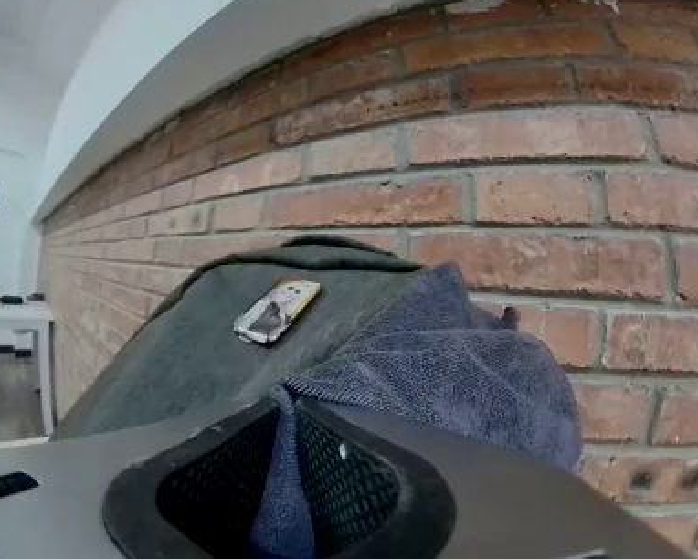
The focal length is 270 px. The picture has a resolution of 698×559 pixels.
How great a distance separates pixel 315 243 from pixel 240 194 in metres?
0.19

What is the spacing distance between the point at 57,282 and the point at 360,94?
178.4 centimetres

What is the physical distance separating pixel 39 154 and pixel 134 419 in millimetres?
3603

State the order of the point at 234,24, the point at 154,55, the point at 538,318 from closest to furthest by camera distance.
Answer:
the point at 538,318
the point at 234,24
the point at 154,55

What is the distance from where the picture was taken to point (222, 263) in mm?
269

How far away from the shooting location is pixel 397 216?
27.4 centimetres

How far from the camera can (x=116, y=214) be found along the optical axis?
0.60 metres

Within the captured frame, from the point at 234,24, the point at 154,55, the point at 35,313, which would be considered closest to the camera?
the point at 234,24

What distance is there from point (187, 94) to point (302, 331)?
481mm

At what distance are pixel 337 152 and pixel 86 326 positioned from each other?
99.5 centimetres

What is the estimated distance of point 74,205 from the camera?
3.080 feet

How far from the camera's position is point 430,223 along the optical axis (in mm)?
261

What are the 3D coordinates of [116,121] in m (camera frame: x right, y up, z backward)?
(-0.490, 0.350, -0.409)

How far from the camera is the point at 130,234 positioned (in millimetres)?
539

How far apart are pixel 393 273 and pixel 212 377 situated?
139 mm

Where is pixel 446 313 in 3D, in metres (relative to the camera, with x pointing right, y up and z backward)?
(0.055, -0.019, -0.157)

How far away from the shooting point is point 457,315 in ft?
0.53

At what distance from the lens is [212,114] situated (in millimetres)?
419

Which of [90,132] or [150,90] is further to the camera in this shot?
[90,132]

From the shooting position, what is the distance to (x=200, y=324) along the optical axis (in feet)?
0.65

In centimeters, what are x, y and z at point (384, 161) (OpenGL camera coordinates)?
(4.1, 12.3, -28.2)

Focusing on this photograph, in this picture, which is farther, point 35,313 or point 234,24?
point 35,313

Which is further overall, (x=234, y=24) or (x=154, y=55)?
(x=154, y=55)
